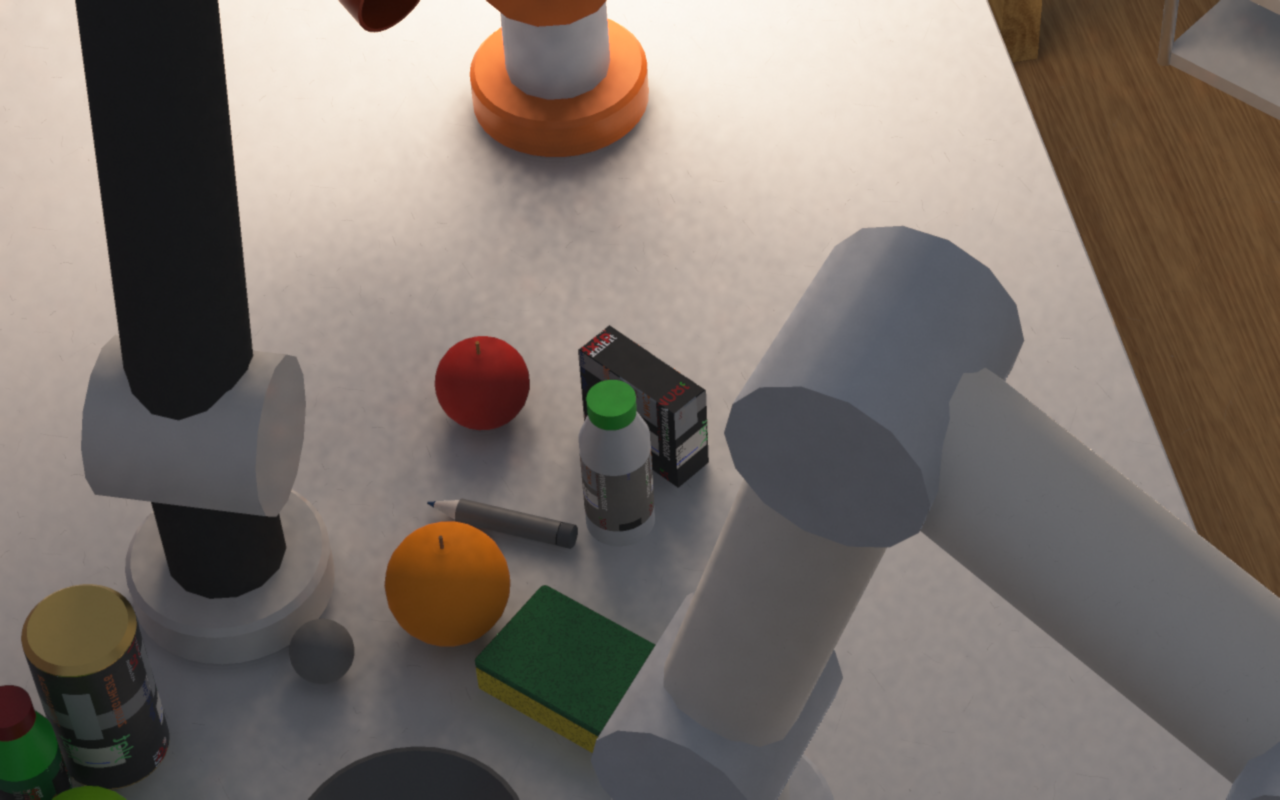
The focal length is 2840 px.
Query: Find the distance between the marker @ (509, 522) and the camera. Reply in plain English.
Result: It's 1.80m away.
Query: The spot at pixel (1278, 703) and the box @ (656, 401): which of them is farther from the lens? Reply in plain English.
Result: The box @ (656, 401), it's more distant.
Query: How far away from the viewer does the sponge @ (562, 665) sit? Reply in plain English.
Result: The camera is 1.70m from the sponge @ (562, 665).
Query: How far does the camera sit from the can @ (96, 685)? Reply in plain English.
Result: 1.61m or so.
